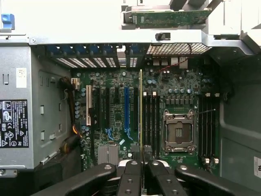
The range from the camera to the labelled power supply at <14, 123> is 210 millimeters.
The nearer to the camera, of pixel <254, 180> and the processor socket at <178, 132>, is pixel <254, 180>.
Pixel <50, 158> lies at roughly 253 millimeters from the camera.
